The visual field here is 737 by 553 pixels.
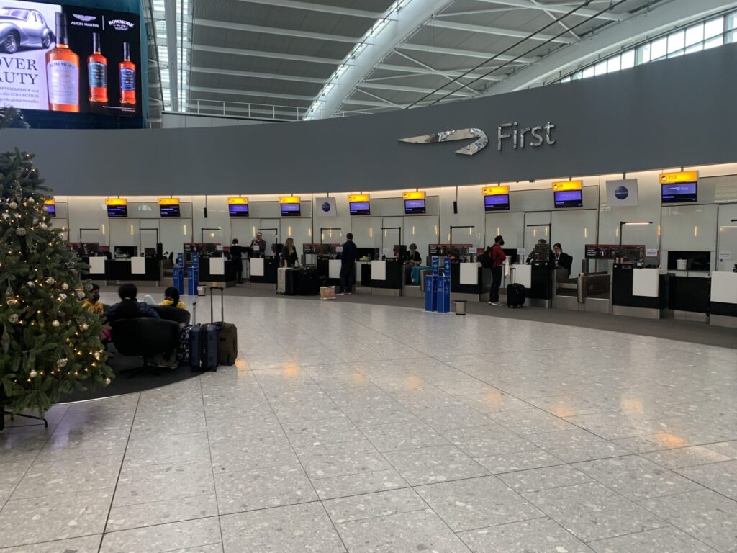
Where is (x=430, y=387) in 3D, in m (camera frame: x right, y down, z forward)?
(0.61, 1.09, 5.24)

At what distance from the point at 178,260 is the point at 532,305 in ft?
31.2

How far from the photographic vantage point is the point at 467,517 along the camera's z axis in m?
2.73

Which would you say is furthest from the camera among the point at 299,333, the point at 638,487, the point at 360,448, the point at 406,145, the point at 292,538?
the point at 406,145

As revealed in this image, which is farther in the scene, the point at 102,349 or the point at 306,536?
the point at 102,349

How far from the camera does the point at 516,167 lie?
489 inches

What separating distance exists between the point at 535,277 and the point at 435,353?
6029mm

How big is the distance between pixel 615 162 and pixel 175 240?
43.8ft

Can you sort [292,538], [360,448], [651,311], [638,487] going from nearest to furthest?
[292,538], [638,487], [360,448], [651,311]

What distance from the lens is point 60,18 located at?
1542cm

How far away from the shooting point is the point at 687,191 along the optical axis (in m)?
10.4

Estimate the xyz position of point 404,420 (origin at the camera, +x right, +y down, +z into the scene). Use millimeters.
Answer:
(291, 1149, 4254)

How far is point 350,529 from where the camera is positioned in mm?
2611

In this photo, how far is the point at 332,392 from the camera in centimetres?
505

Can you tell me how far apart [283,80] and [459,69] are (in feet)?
24.7

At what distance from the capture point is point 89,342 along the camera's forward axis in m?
4.03

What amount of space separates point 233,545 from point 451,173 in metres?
12.1

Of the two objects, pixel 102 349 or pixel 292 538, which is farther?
pixel 102 349

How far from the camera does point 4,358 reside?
3627 mm

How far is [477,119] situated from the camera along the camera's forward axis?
42.7ft

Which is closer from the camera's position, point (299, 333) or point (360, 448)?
point (360, 448)

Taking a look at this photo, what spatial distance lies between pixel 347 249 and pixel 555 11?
9.49 meters

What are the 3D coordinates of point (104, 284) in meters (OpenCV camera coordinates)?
(-7.83, 0.25, 15.74)
